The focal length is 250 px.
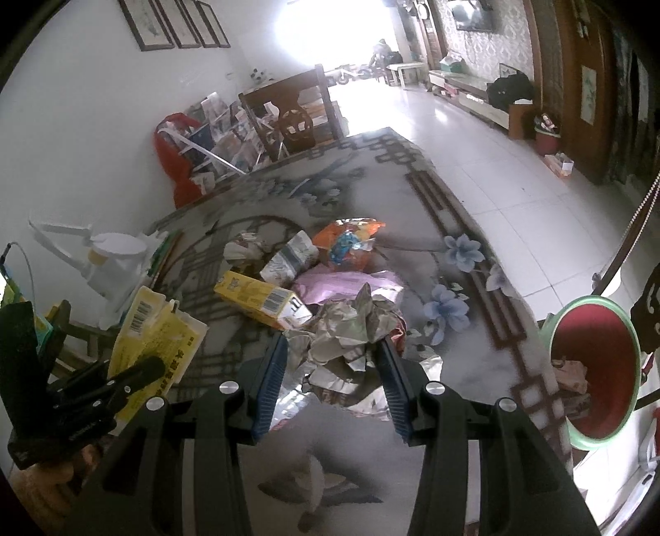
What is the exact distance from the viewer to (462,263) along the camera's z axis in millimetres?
296

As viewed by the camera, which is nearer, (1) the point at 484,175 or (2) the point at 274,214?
(2) the point at 274,214

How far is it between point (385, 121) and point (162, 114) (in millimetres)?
2436

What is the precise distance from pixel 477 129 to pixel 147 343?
2839 mm

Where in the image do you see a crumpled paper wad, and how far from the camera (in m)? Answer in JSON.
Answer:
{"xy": [351, 330], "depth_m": 0.114}

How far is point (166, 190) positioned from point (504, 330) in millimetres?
1242

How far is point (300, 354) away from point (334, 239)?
218 millimetres

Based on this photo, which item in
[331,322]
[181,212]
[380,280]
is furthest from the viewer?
[181,212]

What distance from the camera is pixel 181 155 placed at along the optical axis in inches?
36.19

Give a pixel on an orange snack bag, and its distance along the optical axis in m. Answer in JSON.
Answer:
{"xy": [351, 241], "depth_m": 0.286}

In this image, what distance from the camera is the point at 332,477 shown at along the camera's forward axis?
197 millimetres

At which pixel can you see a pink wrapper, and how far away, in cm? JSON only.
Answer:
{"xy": [342, 285], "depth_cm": 27.4}

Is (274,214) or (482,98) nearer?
(274,214)

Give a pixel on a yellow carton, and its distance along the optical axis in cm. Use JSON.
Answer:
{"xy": [260, 299], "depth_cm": 28.4}

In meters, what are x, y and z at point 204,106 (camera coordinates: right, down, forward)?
(-0.770, -1.051, 1.148)

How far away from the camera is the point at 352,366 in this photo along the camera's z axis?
10.7cm

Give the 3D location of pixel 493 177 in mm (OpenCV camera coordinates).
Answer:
(1177, -728, 1452)

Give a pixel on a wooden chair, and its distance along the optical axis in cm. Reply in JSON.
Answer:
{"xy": [297, 116], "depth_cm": 100.5}

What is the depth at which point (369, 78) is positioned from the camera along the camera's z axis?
13.276ft

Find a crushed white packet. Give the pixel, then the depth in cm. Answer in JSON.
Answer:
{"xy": [289, 260], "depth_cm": 32.4}

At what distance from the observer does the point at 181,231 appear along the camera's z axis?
619mm

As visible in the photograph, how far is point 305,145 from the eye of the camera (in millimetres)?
1113

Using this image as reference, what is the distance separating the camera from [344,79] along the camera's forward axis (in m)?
4.245
